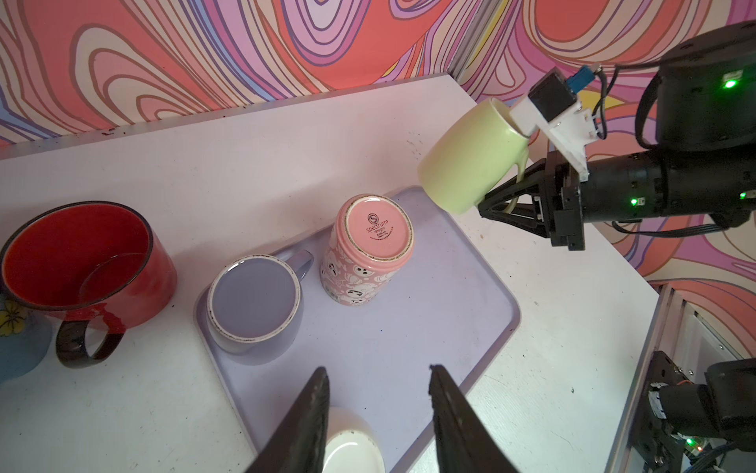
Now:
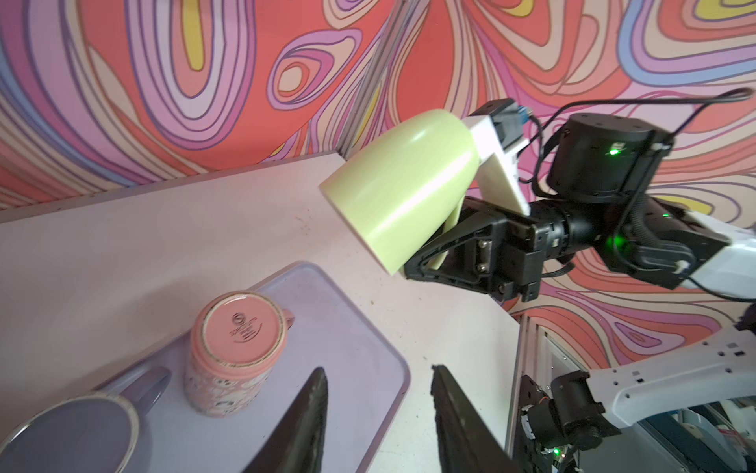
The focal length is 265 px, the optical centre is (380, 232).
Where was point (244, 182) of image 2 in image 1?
[359, 102]
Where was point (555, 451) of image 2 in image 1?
[688, 440]
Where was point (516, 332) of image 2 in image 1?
[653, 303]
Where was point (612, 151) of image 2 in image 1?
moved
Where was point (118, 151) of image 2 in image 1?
[262, 65]
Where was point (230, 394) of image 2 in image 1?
[362, 284]
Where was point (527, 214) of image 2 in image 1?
moved
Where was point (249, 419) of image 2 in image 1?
[369, 313]
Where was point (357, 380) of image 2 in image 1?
[464, 306]
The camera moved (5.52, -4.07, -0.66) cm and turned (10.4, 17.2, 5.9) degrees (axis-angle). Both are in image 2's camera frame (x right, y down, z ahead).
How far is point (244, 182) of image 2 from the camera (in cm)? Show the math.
Same point in image 1: (359, 102)
Lens distortion: small, but non-square pixels can throw off triangulation
Depth ≈ 55.4 cm
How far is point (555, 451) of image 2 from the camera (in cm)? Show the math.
Same point in image 1: (688, 440)
Lens distortion: small, but non-square pixels can throw off triangulation
Depth ≈ 48.1 cm
